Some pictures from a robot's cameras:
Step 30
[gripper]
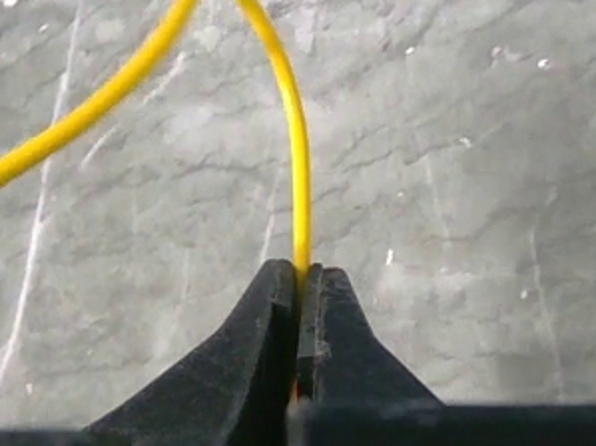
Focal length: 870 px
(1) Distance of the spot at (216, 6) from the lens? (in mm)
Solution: Roughly 223 mm.
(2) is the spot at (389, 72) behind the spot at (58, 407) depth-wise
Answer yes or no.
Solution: No.
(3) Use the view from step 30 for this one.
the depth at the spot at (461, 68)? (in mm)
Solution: Roughly 193 mm.
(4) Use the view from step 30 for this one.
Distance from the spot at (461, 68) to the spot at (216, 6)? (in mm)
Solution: Roughly 69 mm.
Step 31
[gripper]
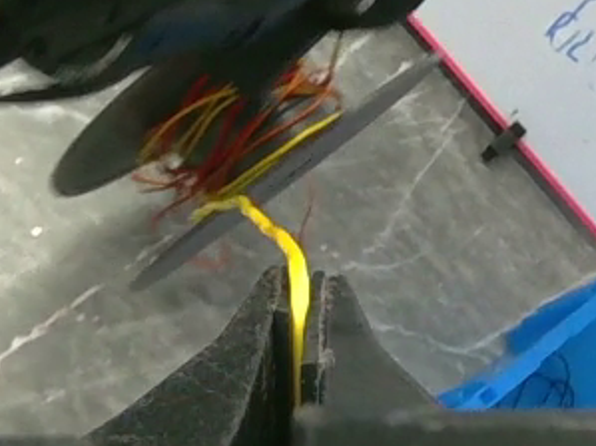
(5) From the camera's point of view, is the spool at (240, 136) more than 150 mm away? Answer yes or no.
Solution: Yes.
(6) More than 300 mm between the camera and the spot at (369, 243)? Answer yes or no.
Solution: Yes.
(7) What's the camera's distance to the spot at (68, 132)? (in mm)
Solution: Roughly 565 mm.
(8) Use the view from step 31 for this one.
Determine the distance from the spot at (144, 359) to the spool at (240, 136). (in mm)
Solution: Roughly 215 mm.
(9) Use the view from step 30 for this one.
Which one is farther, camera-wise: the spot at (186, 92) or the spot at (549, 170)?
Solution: The spot at (186, 92).
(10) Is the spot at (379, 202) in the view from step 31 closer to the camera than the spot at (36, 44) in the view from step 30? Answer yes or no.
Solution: No.
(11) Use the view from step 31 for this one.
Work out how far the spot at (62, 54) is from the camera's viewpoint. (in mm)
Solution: Roughly 230 mm.
